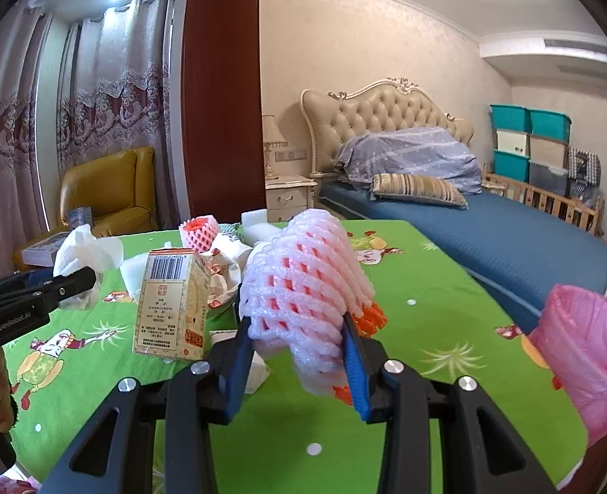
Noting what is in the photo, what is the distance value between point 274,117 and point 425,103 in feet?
5.013

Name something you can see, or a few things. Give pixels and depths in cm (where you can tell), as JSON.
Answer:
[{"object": "pink foam fruit net", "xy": [307, 283]}, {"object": "red foam net", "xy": [198, 232]}, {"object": "pink trash bag", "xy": [586, 349]}, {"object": "yellow armchair", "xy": [106, 193], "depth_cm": 126.8}, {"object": "bed", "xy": [483, 230], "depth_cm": 89.8}, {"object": "printed carton", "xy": [171, 304], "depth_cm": 18.3}]

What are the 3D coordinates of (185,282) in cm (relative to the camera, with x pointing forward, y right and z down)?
(19.3, -9.7, 2.9)

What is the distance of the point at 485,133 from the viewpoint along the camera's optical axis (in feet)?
7.985

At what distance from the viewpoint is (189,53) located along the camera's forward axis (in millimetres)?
597

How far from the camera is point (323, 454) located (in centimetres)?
12.7

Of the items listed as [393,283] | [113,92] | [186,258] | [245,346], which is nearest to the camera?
[245,346]

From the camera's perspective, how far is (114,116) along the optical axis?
1.349 m

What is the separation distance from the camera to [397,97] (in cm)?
191.8

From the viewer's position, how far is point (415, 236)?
0.486m

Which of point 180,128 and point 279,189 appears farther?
point 279,189

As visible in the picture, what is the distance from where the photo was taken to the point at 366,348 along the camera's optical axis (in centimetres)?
8.8

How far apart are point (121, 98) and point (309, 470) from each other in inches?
87.95

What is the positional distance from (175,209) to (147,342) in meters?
1.764

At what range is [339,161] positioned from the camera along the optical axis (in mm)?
1699

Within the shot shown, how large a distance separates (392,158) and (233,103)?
123.3cm

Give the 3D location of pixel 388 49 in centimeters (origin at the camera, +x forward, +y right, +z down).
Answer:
(184.1, 85.0, -196.5)

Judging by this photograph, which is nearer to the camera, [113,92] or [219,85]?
[219,85]
